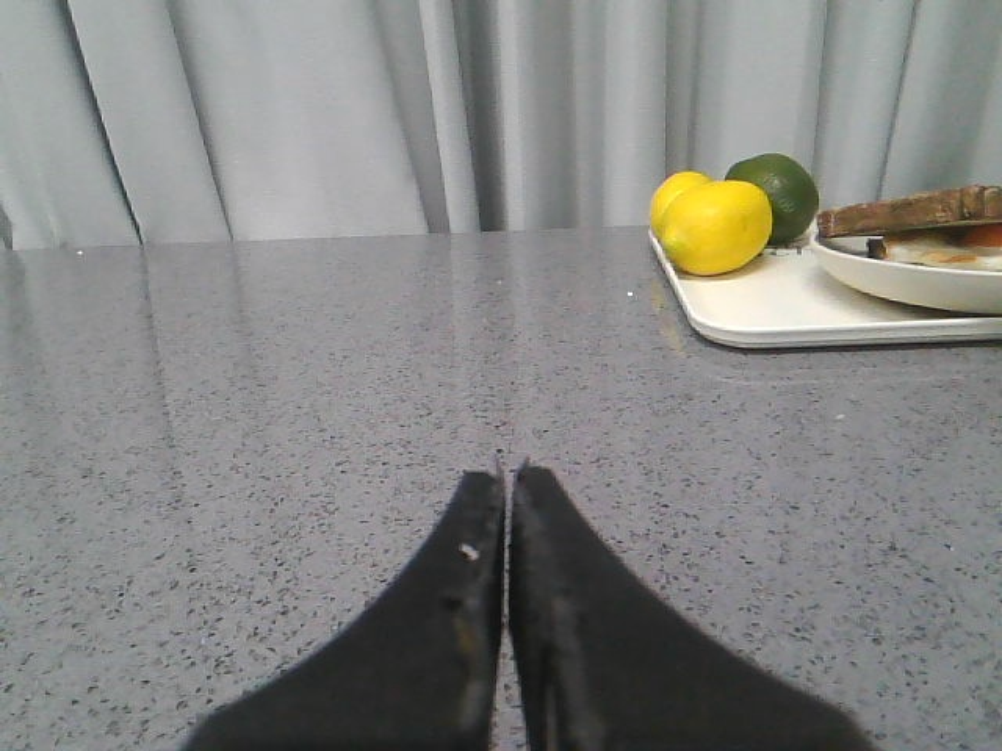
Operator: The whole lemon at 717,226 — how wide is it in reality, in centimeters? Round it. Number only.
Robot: 7
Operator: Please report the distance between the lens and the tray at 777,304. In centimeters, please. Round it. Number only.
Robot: 47
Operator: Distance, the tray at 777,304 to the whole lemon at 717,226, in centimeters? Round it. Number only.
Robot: 7
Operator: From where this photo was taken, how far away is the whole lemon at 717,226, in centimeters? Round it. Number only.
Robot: 50
